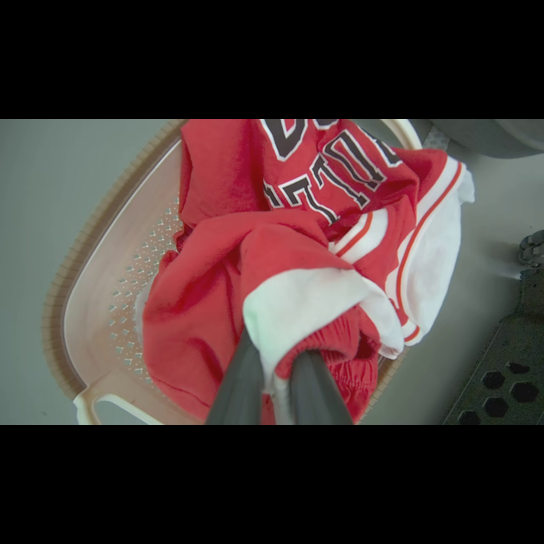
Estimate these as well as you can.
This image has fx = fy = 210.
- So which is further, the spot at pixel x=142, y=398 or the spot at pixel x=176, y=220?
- The spot at pixel x=176, y=220
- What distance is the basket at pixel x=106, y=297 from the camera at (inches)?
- 6.8 inches
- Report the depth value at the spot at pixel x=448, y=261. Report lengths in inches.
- 6.1 inches
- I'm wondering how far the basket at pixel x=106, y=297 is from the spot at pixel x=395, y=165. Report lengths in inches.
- 9.9 inches
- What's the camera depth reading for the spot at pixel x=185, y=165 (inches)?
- 6.4 inches
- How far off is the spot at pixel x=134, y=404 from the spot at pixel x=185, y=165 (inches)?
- 7.5 inches
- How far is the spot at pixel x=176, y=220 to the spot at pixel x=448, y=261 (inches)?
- 9.5 inches
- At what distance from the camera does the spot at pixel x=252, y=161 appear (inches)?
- 6.0 inches
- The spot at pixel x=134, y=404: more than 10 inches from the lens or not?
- No
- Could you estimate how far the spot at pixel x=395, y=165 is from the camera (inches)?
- 5.7 inches
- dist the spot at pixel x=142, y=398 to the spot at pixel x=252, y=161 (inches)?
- 8.0 inches
